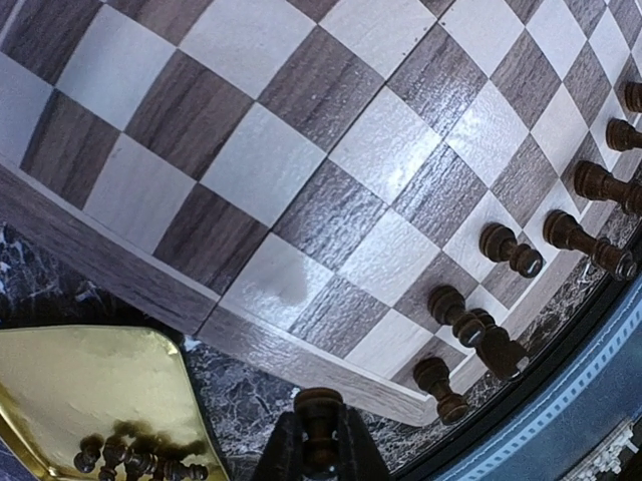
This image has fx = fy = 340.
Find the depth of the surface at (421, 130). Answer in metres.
Around 0.108 metres

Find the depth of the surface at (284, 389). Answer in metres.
Around 0.176 metres

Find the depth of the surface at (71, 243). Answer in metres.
Around 0.101 metres

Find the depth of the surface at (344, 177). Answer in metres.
Around 0.110 metres

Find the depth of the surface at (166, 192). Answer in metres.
Around 0.102 metres

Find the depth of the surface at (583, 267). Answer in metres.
Around 0.183 metres

